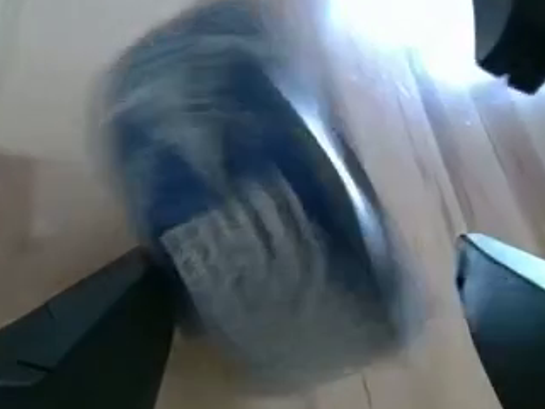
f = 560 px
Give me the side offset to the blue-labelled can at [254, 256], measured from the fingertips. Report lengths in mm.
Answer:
Left 14 mm
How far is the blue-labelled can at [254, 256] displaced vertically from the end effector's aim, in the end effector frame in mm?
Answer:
Up 10 mm
